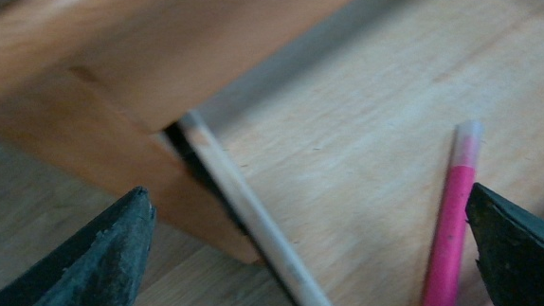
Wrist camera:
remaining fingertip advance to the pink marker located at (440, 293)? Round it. 6 centimetres
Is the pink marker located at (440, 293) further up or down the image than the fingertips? down
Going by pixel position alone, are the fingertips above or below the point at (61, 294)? above
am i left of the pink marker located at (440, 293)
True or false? true
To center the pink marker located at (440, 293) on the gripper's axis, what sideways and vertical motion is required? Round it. right: 9 centimetres / down: 12 centimetres
